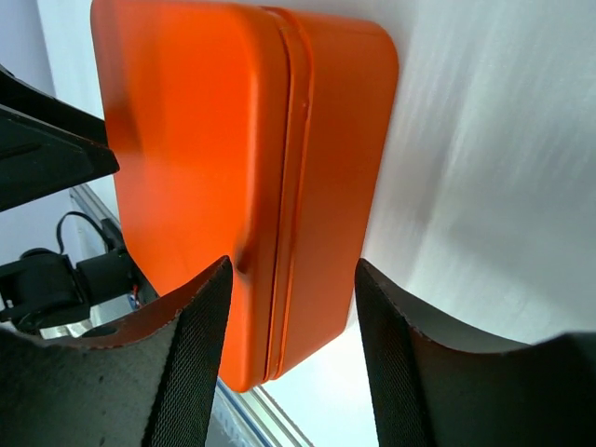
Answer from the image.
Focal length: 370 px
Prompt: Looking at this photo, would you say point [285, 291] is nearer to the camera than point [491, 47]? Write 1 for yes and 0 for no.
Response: 0

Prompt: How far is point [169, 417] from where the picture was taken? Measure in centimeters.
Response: Roughly 7.6cm

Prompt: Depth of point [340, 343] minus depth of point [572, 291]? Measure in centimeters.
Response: Roughly 9.9cm

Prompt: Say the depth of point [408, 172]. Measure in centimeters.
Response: Roughly 16.1cm

